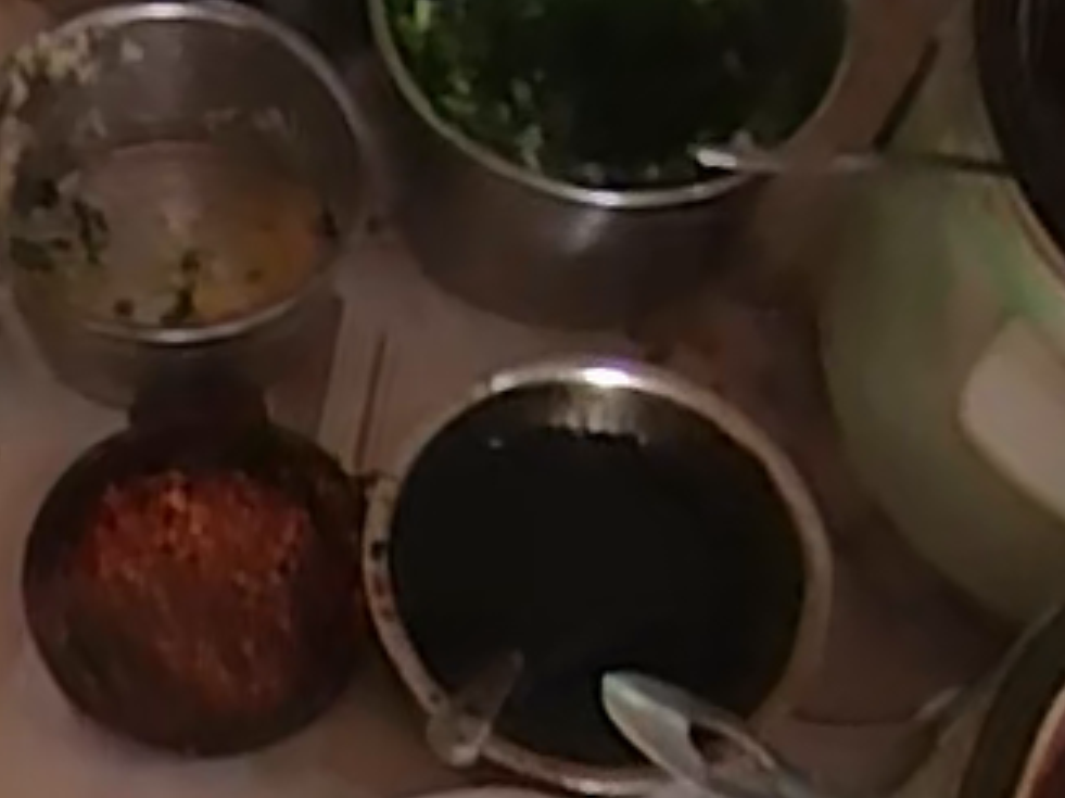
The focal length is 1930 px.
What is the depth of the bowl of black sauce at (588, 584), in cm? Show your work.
Endpoints: (362, 572), (831, 572)
Physical span ≈ 14.4 cm
Span in pixels = 831 - 362 = 469 px
Distance from the camera = focal length · physical span / span in pixels = 1930 · 14.4 / 469 = 59.3 cm
